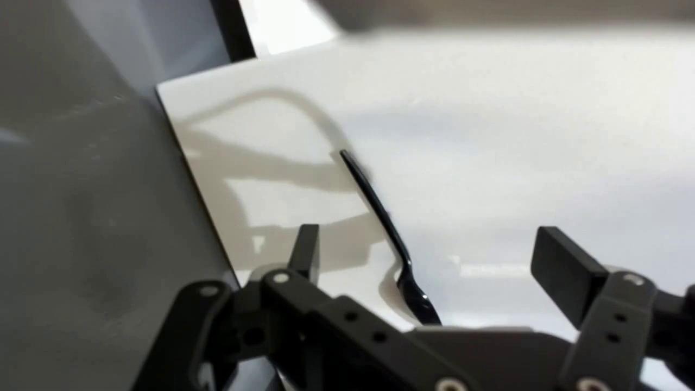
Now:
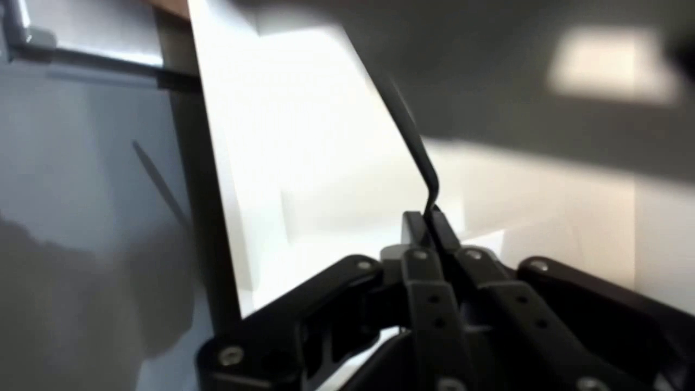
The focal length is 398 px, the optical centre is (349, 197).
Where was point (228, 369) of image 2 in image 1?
on the gripper
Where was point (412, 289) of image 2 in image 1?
on the gripper
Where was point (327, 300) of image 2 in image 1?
on the gripper
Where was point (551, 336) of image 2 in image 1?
on the gripper
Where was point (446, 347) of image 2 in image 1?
on the gripper
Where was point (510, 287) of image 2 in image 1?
on the gripper
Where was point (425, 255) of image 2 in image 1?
on the gripper
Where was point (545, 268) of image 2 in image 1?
on the gripper
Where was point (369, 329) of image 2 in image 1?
on the gripper
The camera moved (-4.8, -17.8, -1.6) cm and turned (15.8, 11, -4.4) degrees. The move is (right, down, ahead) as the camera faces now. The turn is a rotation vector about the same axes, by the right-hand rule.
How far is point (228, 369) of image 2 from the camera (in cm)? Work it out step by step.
In image 1: it moves with the camera, so can't triangulate
Estimated depth ≈ 8.1 cm
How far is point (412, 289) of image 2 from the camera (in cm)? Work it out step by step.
In image 1: it moves with the camera, so can't triangulate
Estimated depth ≈ 10.1 cm
